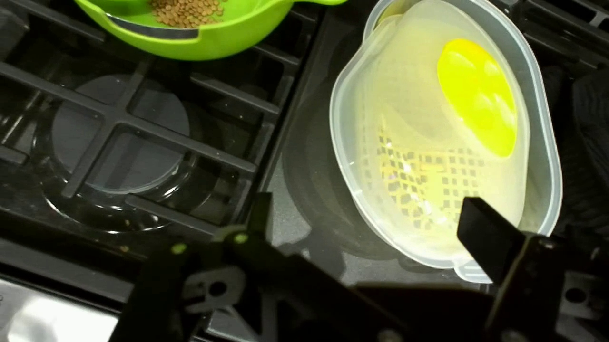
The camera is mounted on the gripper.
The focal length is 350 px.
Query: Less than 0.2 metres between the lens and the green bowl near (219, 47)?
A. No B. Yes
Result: A
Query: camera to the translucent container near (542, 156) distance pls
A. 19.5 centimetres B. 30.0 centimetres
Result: B
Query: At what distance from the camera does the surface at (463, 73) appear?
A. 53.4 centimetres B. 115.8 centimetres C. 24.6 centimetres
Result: C
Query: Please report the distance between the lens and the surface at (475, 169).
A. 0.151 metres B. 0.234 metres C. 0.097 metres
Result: B
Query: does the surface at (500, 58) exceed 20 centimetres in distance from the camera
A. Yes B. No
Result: A
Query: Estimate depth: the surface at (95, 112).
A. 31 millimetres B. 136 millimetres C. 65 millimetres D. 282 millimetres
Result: D
